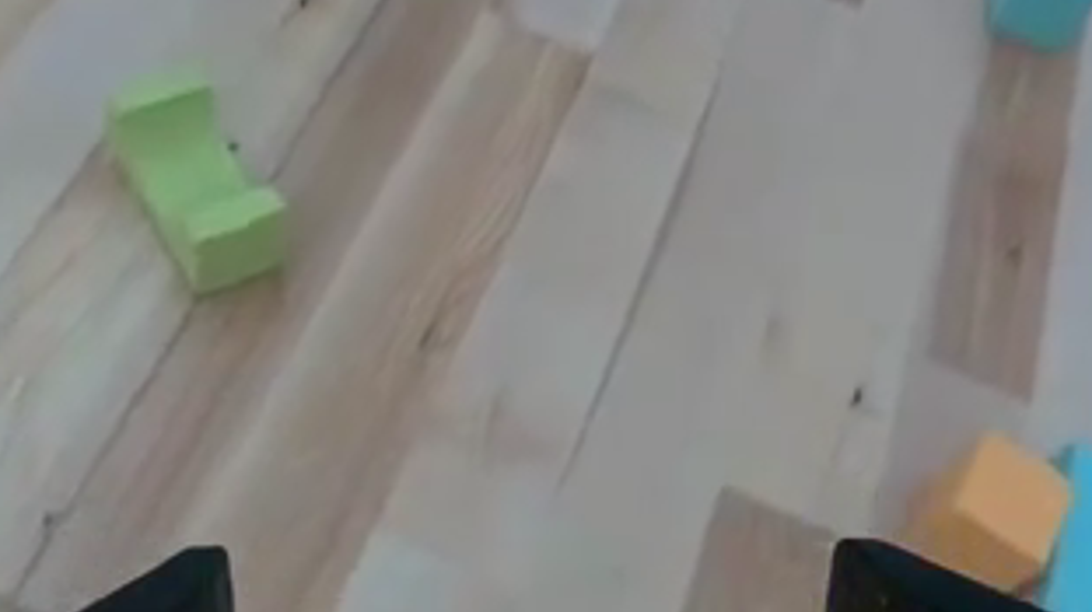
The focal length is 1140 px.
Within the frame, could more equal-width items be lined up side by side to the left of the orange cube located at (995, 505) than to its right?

yes

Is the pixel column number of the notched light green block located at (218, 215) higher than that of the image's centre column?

no

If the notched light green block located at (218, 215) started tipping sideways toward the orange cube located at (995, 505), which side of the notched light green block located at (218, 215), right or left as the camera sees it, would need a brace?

right

